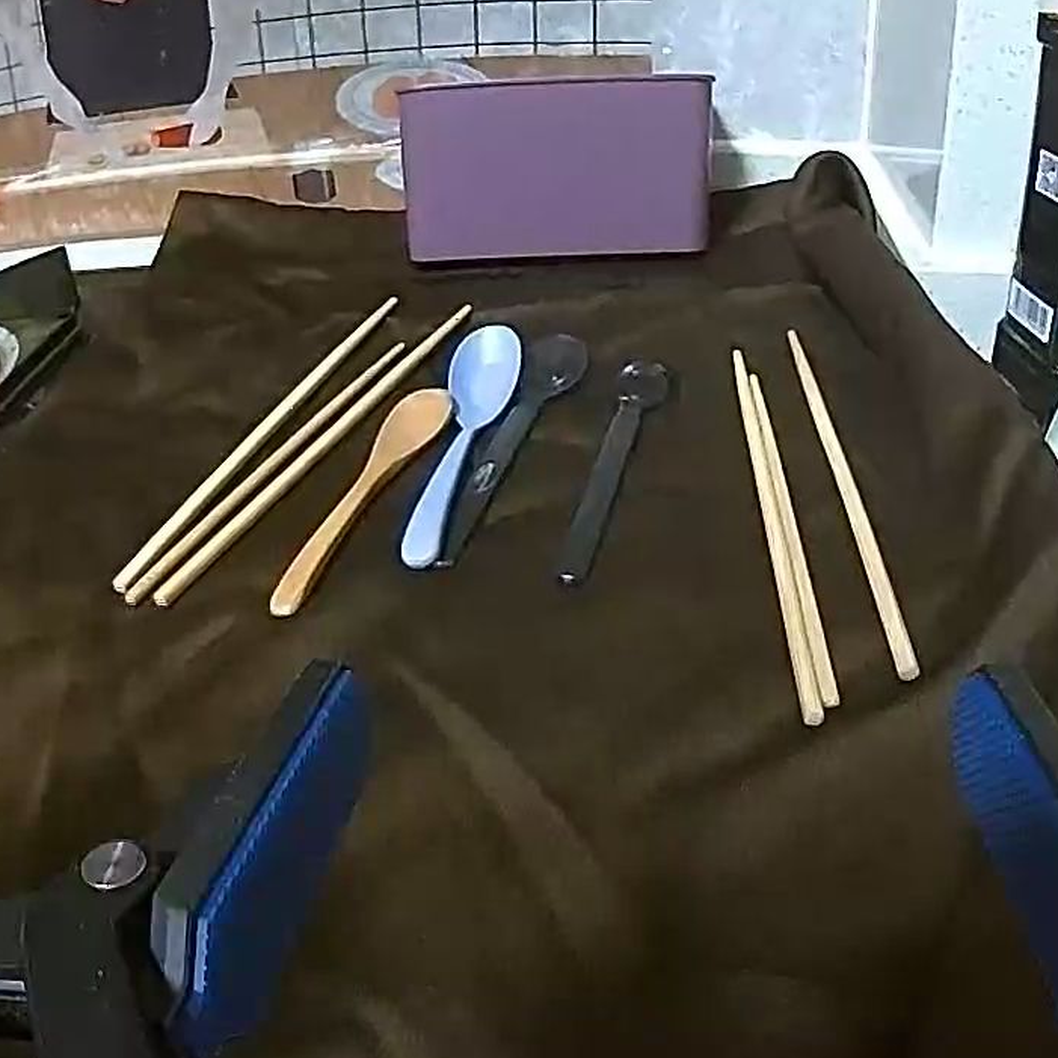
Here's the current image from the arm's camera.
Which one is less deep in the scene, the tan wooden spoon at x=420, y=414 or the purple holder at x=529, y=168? the tan wooden spoon
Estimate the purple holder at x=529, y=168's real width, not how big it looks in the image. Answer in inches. 4.1 in
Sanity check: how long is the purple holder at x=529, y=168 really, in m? 0.181 m
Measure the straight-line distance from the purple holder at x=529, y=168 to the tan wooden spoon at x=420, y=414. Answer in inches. 7.3 in
